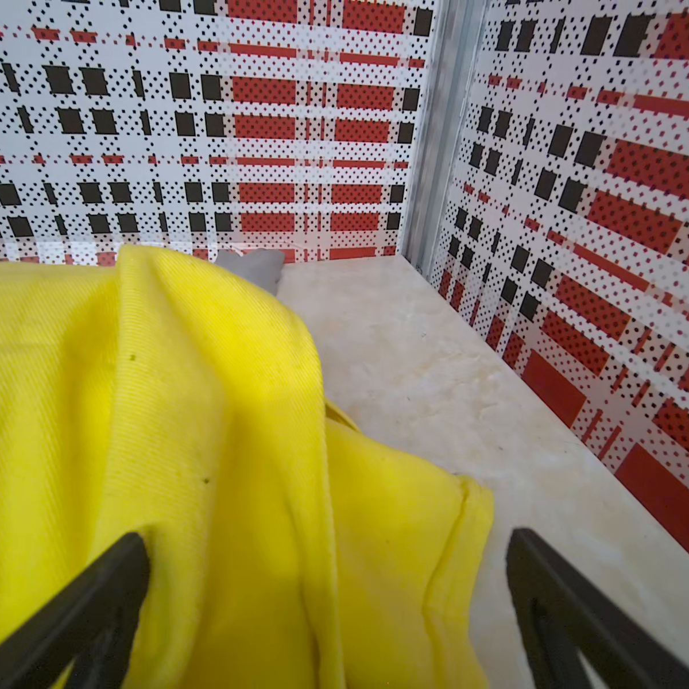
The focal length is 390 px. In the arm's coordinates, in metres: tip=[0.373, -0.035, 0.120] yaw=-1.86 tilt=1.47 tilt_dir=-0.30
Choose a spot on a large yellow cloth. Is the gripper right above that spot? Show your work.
Large yellow cloth: at (12, 412)
Spot straight below the gripper: (317, 658)
Error right in the picture ≈ -0.095 m
Error up in the picture ≈ 0.035 m
Picture right, in the arm's axes = (cos(yaw), sin(yaw)) = (cos(-1.86), sin(-1.86)) = (-0.285, -0.958)
Picture up, in the arm's axes = (-sin(yaw), cos(yaw)) = (0.958, -0.285)
Move = error right * picture right + error up * picture up = -0.095 * (-0.285, -0.958) + 0.035 * (0.958, -0.285) = (0.061, 0.081) m
Target = tip + move = (0.373, -0.035) + (0.061, 0.081) = (0.434, 0.046) m
Distance to move = sqrt(0.061^2 + 0.081^2) = 0.101 m
Lined up (within 0.02 m)? 0.101 >= 0.02, so no
